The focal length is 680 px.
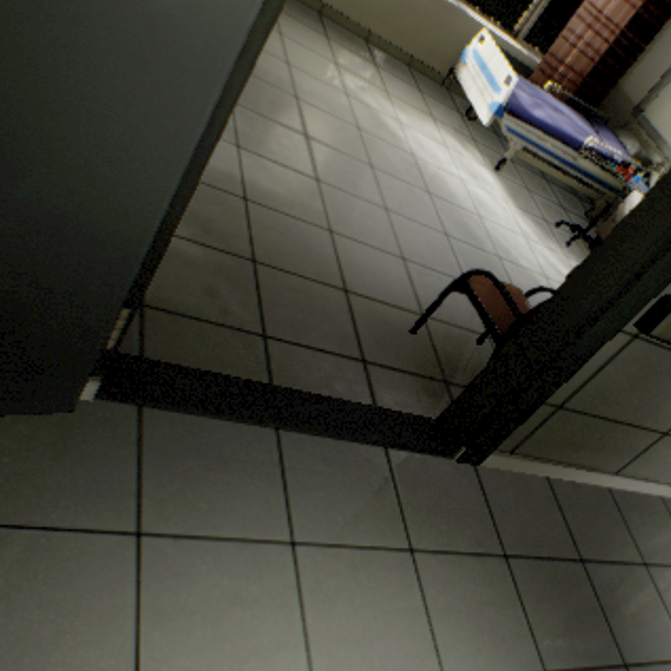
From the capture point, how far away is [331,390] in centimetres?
301

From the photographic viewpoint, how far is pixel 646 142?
6780 millimetres

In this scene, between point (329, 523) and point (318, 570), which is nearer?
point (318, 570)

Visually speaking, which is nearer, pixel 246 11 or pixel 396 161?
pixel 246 11

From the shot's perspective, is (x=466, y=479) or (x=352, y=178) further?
(x=352, y=178)

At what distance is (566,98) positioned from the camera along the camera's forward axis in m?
6.90

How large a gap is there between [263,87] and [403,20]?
8.50 ft

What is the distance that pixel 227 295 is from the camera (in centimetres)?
312

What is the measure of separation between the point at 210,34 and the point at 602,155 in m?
5.63

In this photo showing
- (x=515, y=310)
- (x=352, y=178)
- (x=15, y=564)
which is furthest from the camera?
(x=352, y=178)

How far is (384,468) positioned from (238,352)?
0.77 m

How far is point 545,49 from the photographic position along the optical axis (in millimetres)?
7169

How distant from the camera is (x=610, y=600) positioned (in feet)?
9.56

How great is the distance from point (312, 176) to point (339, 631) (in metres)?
2.85

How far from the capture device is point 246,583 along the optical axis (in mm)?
2182

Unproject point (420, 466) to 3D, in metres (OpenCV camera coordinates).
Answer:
(0.39, 0.58, 2.94)

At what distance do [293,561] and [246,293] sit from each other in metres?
1.32

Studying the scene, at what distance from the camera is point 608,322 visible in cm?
252

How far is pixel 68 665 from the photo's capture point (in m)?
1.81

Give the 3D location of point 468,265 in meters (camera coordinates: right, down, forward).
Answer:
(0.93, -0.47, 4.58)

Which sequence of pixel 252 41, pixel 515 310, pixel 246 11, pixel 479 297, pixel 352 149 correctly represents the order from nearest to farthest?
1. pixel 246 11
2. pixel 252 41
3. pixel 515 310
4. pixel 479 297
5. pixel 352 149

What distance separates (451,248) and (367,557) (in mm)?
2675

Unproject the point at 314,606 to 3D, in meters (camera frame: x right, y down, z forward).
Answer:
(-0.06, 0.89, 2.23)
